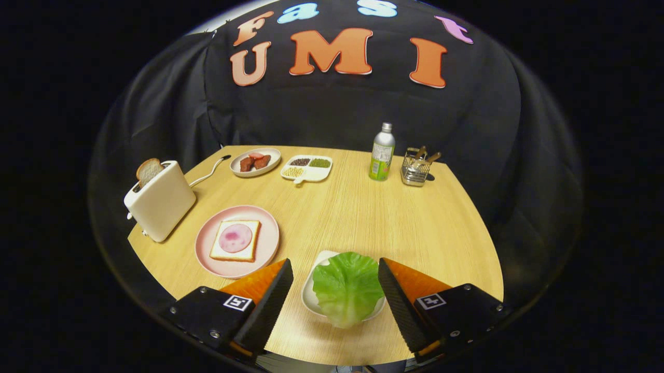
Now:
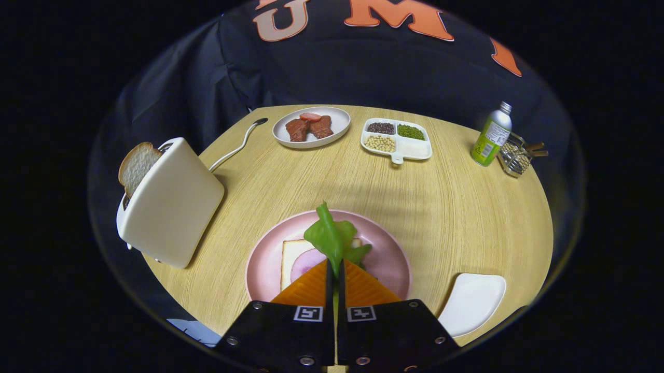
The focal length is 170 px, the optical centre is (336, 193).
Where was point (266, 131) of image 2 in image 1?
[227, 165]
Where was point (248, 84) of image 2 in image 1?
[222, 122]
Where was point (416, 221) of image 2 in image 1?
[299, 218]
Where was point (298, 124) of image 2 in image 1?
[247, 160]
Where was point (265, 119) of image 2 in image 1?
[229, 156]
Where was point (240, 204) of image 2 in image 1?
[203, 208]
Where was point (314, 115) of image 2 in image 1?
[259, 155]
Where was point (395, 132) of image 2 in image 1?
[308, 164]
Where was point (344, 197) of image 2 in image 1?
[260, 204]
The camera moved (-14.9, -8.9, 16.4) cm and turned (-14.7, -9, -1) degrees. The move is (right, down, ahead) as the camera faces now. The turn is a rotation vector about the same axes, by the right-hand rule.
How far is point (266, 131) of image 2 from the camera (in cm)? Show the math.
In image 1: (227, 165)
Lens distortion: too large to triangulate
Depth ~ 45.4 cm
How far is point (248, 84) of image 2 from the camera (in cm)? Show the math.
In image 1: (222, 122)
Lens distortion: too large to triangulate
Depth ~ 63.7 cm
